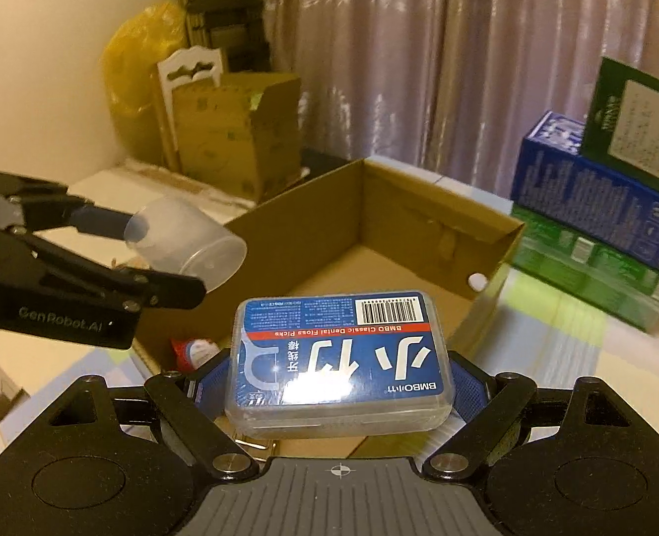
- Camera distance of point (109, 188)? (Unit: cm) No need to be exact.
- 124 centimetres
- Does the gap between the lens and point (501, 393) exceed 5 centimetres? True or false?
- True
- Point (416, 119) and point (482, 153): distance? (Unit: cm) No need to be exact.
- 32 centimetres
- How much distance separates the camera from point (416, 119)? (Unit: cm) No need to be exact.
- 146 centimetres
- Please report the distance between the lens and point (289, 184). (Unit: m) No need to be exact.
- 1.34 metres
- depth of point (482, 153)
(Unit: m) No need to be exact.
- 1.36 metres
